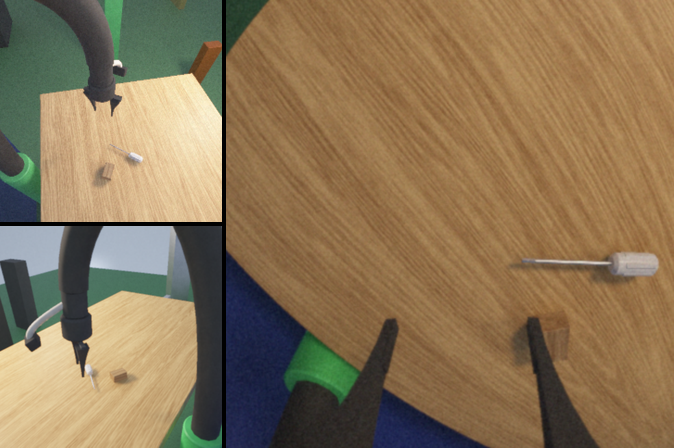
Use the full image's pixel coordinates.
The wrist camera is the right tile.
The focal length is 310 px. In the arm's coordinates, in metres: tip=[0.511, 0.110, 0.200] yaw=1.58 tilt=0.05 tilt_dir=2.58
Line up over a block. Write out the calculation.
Block: at (556, 334)
Where the gripper would land: (466, 207)
Offset right in the image: about 0.069 m
Offset up in the image: about -0.108 m
Image right, in the arm's axes = (cos(yaw), sin(yaw)) = (cos(1.58), sin(1.58)) = (-0.009, 1.000)
Image up, in the arm's axes = (-sin(yaw), cos(yaw)) = (-1.000, -0.009)
Move = offset right * image right + offset up * image up = 0.069 * (-0.009, 1.000) + (-0.108) * (-1.000, -0.009) = (0.107, 0.070) m
Goal = tip + move = (0.511, 0.110) + (0.107, 0.070) = (0.618, 0.180) m
Length of the move = sqrt(0.107^2 + 0.070^2) = 0.128 m
Lined up already (within 0.02 m)? 0.128 >= 0.02, so no
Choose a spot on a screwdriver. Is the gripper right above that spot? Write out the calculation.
Screwdriver: at (615, 263)
Where the gripper would land: (466, 207)
Offset right in the image: about 0.113 m
Offset up in the image: about -0.044 m
Image right, in the arm's axes = (cos(yaw), sin(yaw)) = (cos(1.58), sin(1.58)) = (-0.009, 1.000)
Image up, in the arm's axes = (-sin(yaw), cos(yaw)) = (-1.000, -0.009)
Move = offset right * image right + offset up * image up = 0.113 * (-0.009, 1.000) + (-0.044) * (-1.000, -0.009) = (0.043, 0.113) m
Goal = tip + move = (0.511, 0.110) + (0.043, 0.113) = (0.554, 0.223) m
Length of the move = sqrt(0.043^2 + 0.113^2) = 0.121 m
Lined up (within 0.02 m)? 0.121 >= 0.02, so no
